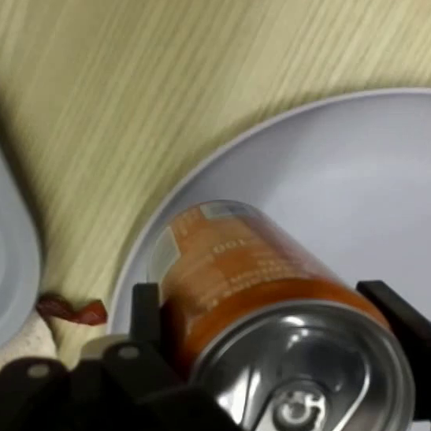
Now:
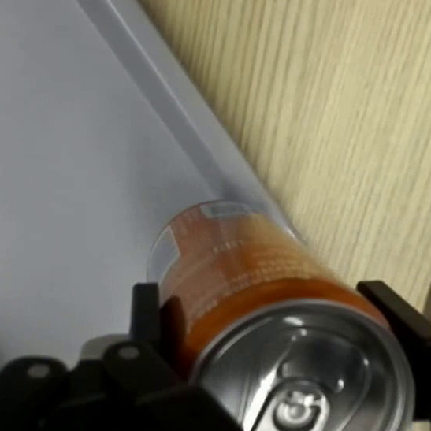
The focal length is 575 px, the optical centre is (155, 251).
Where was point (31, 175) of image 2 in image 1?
out of view
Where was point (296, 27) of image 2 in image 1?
out of view
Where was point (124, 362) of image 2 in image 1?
on the gripper
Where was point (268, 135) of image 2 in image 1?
out of view
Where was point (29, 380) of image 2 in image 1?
on the gripper
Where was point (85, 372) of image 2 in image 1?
on the gripper
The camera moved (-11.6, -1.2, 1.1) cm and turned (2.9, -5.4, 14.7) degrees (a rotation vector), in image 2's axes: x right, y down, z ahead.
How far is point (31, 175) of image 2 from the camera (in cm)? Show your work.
Same point in image 1: out of view, so can't triangulate
Depth by eye ≈ 26.2 cm
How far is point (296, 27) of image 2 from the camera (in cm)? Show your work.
Same point in image 1: out of view, so can't triangulate
Depth by eye ≈ 24.3 cm
